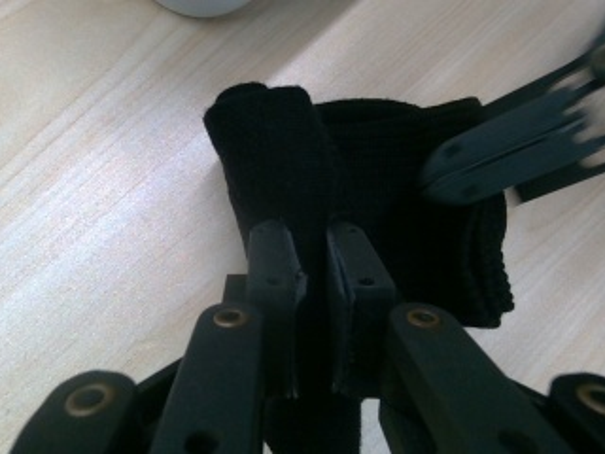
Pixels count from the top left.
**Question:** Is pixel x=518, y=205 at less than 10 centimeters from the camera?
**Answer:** No.

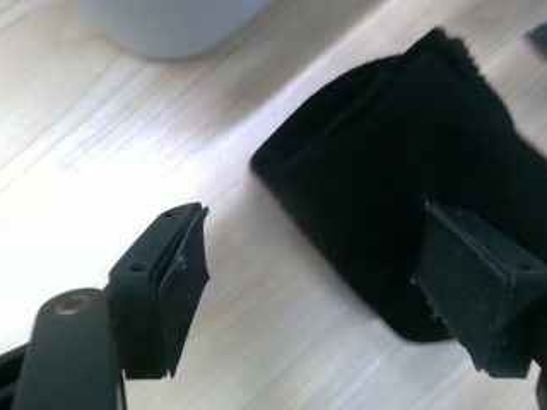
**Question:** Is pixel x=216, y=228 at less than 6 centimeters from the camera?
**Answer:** No.

